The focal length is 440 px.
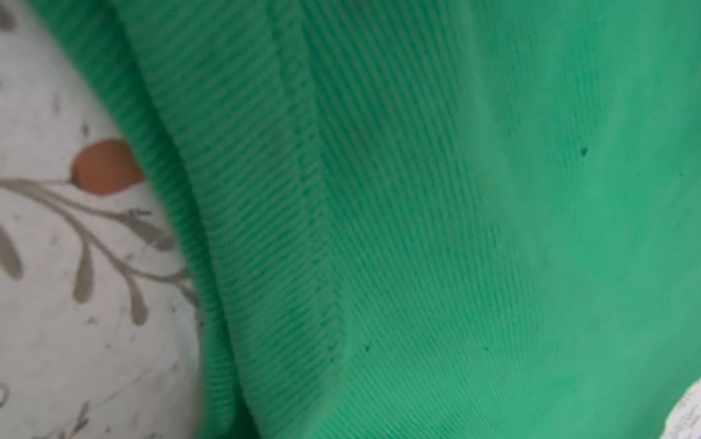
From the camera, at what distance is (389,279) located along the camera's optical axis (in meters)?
0.102

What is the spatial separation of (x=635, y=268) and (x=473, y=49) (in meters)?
0.137

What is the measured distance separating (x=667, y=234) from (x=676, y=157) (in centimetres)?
3.4

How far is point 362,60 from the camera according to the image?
0.078 m

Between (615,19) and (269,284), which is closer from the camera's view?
(269,284)

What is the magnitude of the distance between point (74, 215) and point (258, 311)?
0.117 ft

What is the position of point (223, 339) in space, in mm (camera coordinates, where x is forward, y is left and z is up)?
(75, 23, -20)

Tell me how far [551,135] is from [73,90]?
110 mm

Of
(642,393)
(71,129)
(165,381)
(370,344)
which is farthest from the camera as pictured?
(642,393)

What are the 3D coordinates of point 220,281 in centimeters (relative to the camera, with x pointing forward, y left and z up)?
(7.1, 2.2, -1.0)

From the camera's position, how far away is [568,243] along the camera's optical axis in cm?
15.2

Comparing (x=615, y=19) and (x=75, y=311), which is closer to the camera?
(x=75, y=311)

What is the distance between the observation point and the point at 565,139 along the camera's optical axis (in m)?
0.132

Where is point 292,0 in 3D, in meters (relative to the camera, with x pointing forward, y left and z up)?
(0.066, 0.009, 0.029)

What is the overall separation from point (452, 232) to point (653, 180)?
0.099 metres

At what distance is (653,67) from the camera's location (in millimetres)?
150

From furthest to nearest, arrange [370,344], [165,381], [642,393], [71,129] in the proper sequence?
[642,393], [370,344], [165,381], [71,129]

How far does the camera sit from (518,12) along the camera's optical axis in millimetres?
102

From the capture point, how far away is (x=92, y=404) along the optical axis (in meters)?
0.061

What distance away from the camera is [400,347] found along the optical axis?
11.3 cm

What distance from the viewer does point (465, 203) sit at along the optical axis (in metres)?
0.109

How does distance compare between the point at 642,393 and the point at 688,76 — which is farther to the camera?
the point at 642,393

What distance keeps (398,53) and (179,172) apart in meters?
0.043
